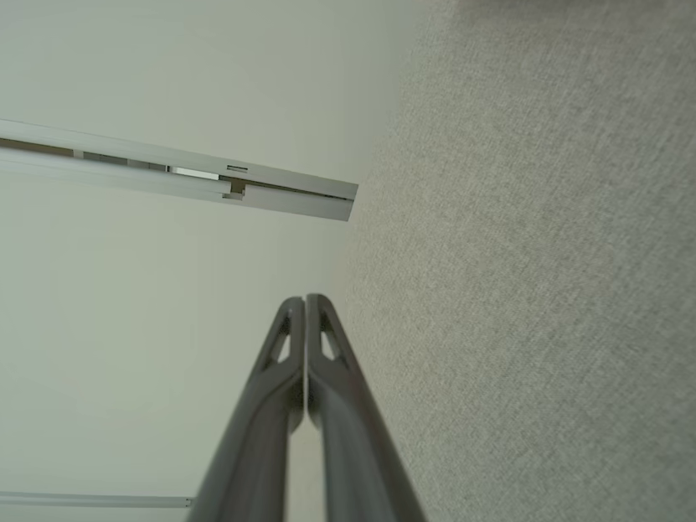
* **point (619, 428) depth value:** 14.7cm
* **camera range to point (605, 28):** 17.4cm
* **point-to-point distance point (589, 359)–point (564, 398):** 1.9cm
* **point (605, 28)–point (53, 517) distance:** 146.1cm
* **point (63, 447) camera depth:** 91.0cm
* **sensor-to-point (582, 20) distance:** 18.5cm
